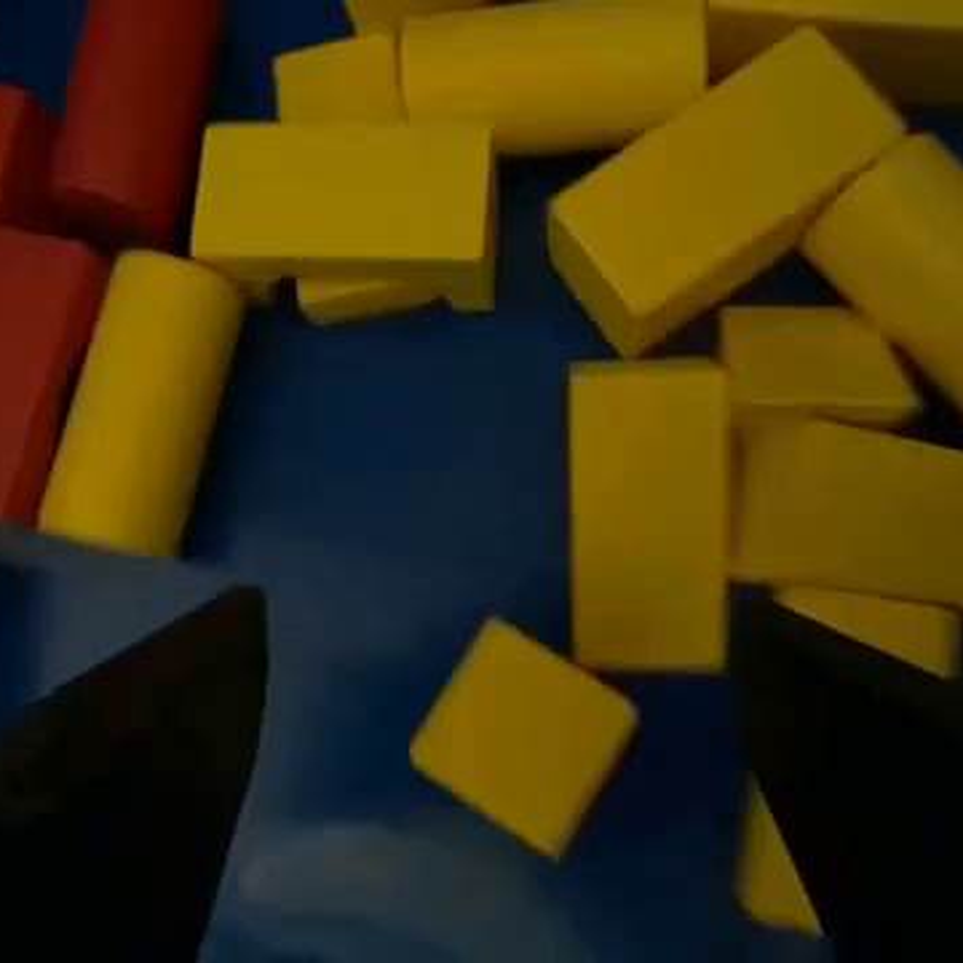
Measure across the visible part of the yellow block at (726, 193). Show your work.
True span ~ 3.3 cm
Edges: (675, 121), (774, 261)
Apparent span = sqrt((774 - 675)**2 + (261 - 121)**2) = 171 px
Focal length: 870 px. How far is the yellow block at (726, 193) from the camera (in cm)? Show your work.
Distance from the camera = focal length * true span / apparent span = 870 * 3.3 / 171 = 16.8 cm
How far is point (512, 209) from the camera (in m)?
0.20
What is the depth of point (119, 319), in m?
0.18
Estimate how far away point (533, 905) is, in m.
0.17
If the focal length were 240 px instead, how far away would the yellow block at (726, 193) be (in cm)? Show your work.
Distance from the camera = focal length * true span / apparent span = 240 * 3.3 / 171 = 4.6 cm
